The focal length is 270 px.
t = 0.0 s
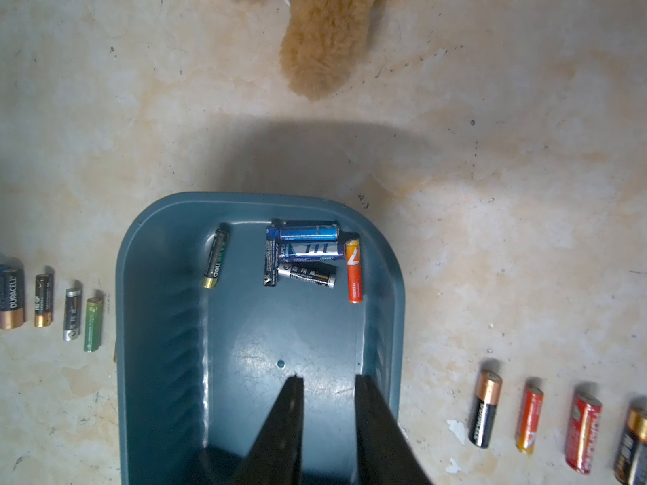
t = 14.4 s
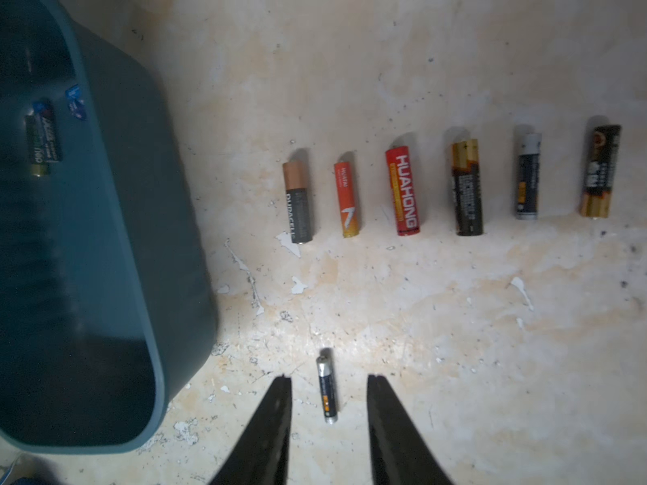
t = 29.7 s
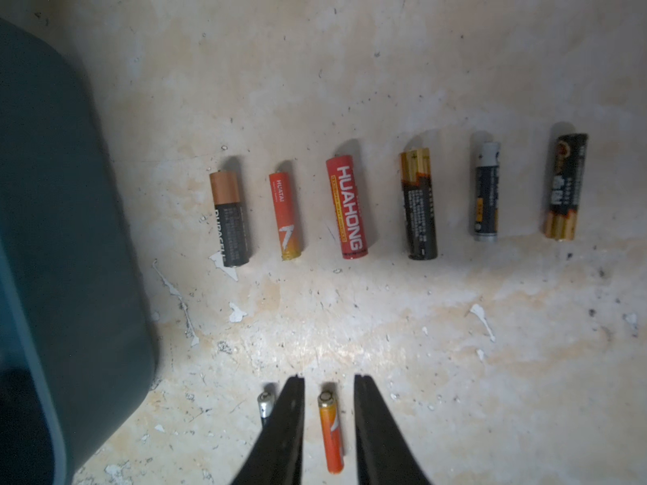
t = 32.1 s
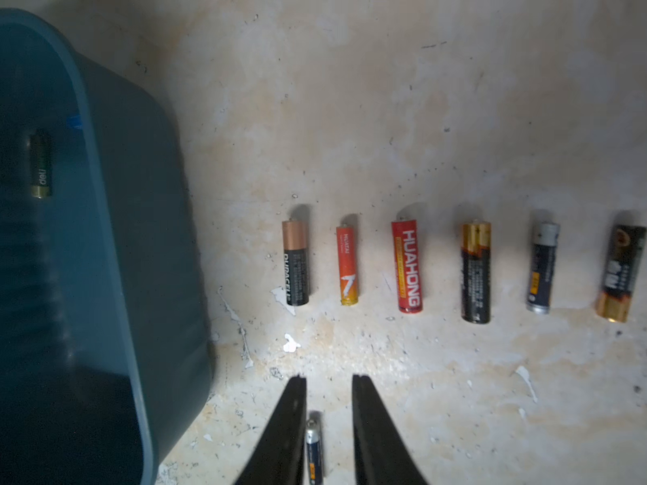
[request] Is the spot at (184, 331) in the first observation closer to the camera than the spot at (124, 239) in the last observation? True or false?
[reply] False.
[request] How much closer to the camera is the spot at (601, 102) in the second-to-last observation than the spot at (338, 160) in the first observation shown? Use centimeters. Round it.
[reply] 8
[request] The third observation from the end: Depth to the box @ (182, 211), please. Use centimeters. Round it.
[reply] 18
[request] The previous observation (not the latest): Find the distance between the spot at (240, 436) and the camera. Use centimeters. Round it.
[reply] 18
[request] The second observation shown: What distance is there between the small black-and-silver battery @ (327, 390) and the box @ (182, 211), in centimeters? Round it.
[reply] 15
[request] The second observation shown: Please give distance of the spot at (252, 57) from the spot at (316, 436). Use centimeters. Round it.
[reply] 25
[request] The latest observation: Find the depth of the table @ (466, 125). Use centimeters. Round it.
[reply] 14
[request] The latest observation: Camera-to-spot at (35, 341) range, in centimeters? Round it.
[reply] 21
